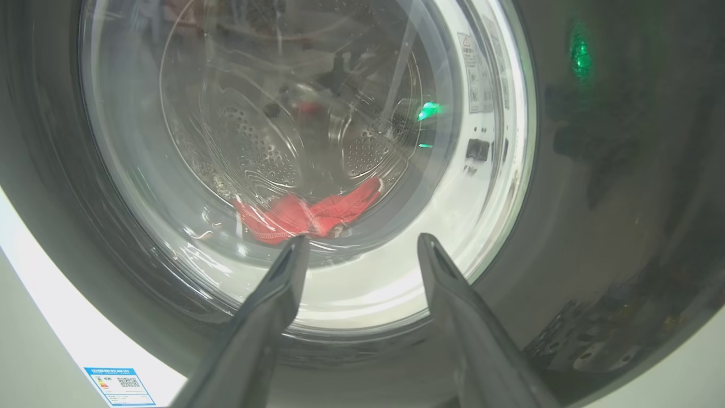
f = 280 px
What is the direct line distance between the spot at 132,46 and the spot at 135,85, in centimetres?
It's about 3.2 centimetres.
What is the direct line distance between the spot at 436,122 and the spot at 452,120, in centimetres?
It's about 1.7 centimetres.
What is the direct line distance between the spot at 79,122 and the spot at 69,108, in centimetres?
It's about 1.2 centimetres.
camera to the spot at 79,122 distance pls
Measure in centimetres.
21.2 centimetres, roughly.
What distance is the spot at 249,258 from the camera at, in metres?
Maybe 0.327 metres.
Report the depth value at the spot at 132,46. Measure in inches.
Roughly 8.6 inches.
